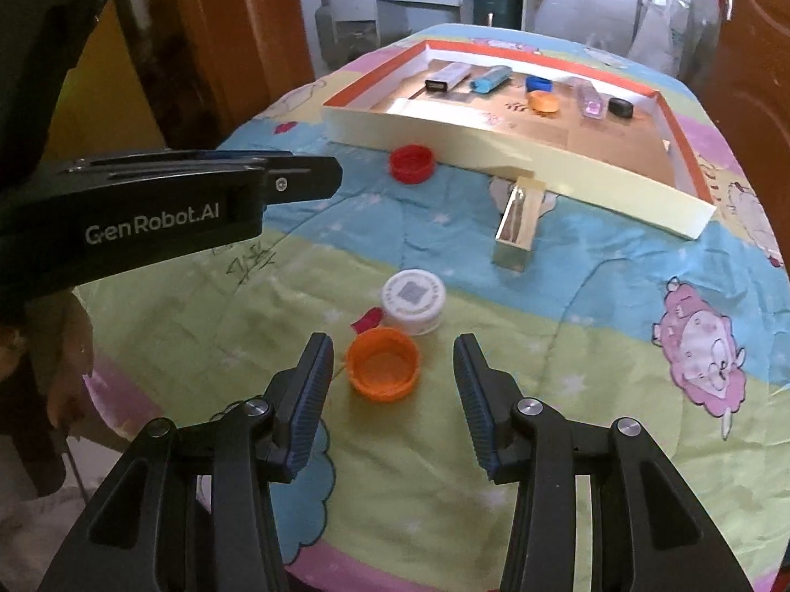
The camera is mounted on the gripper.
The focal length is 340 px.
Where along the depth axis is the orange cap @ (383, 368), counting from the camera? 135 millimetres.
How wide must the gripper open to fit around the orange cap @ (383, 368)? 31 millimetres.
